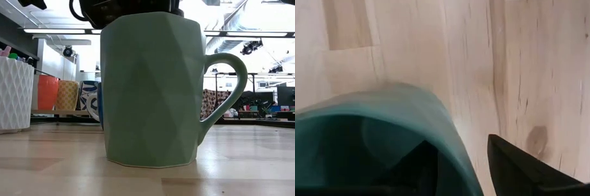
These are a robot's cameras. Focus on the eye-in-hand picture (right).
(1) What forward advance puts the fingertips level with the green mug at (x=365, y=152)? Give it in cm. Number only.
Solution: 4.2
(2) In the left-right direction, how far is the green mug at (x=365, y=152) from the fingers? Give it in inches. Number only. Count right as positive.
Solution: -2.9
